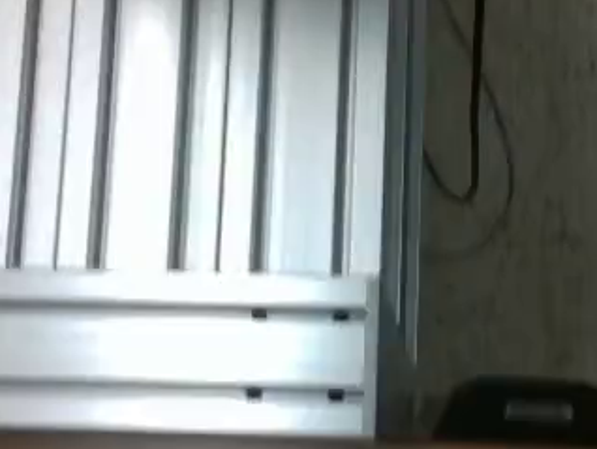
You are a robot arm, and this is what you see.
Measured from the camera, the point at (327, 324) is 0.408 metres away.
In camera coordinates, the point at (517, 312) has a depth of 1.165 metres.
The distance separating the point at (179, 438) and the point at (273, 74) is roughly 0.152 metres.
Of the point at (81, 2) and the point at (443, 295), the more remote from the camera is the point at (443, 295).
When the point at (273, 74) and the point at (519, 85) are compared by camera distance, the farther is the point at (519, 85).
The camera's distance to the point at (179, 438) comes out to 0.466 metres.
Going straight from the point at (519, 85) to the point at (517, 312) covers 0.243 metres.
